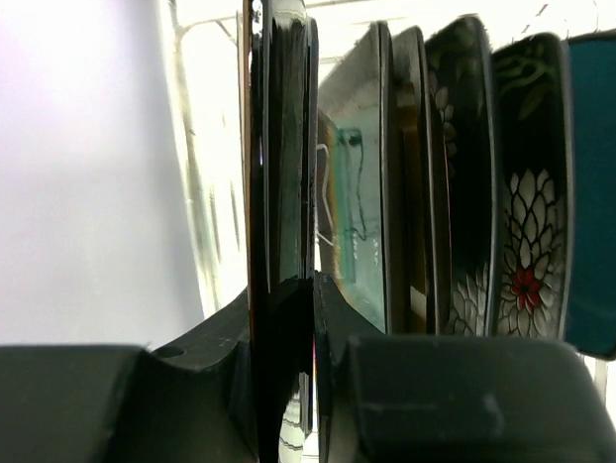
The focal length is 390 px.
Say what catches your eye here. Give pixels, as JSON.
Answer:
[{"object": "dark thin-rimmed plate", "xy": [281, 142]}]

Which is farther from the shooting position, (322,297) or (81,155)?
(81,155)

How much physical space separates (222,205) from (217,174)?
32 millimetres

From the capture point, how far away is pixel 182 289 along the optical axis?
41.9cm

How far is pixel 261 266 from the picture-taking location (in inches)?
3.31

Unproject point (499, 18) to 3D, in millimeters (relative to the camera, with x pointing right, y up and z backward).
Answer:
(168, 187, -337)

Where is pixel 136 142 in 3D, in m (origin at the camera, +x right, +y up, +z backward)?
(-0.159, 0.082, -0.357)

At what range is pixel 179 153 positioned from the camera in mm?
403

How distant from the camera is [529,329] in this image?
0.224 m

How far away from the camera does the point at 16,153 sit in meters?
0.242

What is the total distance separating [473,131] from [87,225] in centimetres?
27.4

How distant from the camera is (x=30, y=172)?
0.821ft

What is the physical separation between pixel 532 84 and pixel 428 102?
0.060 m

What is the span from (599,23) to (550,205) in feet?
0.786

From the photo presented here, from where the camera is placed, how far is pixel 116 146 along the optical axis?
33.1cm

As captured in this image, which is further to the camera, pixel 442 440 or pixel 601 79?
pixel 601 79

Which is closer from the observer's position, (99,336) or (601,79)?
(601,79)

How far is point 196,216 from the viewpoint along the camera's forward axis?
417 mm
